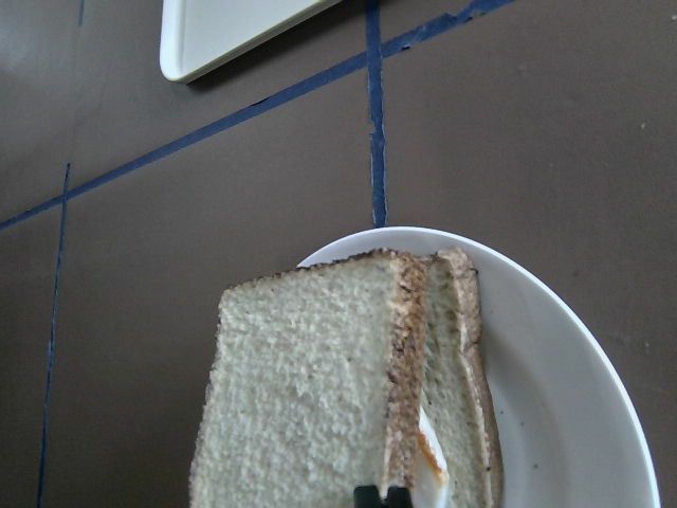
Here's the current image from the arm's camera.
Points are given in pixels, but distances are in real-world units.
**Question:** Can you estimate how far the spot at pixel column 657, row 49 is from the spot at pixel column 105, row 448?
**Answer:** approx 47.6 centimetres

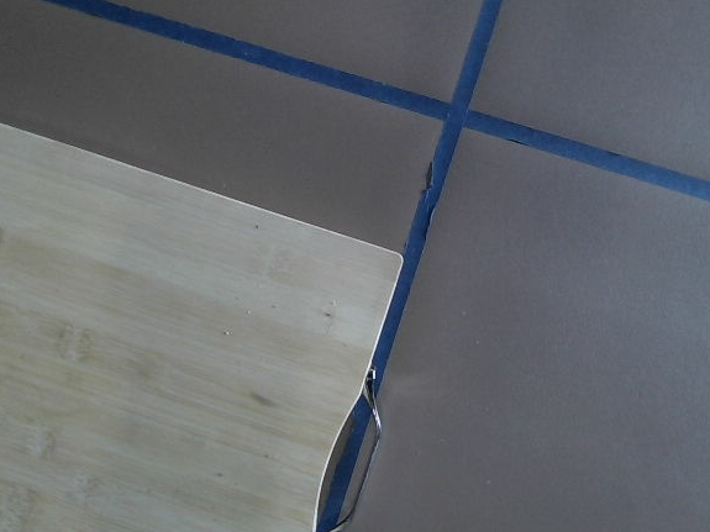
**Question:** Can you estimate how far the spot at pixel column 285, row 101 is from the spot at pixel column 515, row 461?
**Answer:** approx 24.2 centimetres

